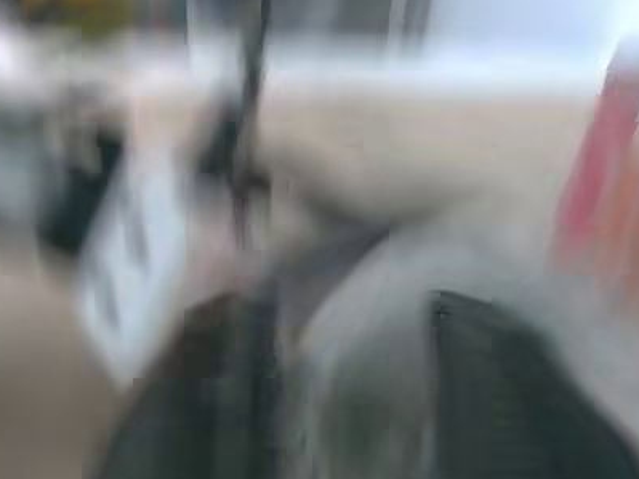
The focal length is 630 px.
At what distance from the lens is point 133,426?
65 mm

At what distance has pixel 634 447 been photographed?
0.07 metres

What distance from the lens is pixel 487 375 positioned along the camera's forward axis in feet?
0.24

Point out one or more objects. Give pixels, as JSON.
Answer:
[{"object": "shuttlecock", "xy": [354, 394]}]

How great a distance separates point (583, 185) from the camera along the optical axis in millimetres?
190

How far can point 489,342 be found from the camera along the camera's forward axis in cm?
7.9

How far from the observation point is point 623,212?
0.18 m

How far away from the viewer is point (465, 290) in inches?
4.04
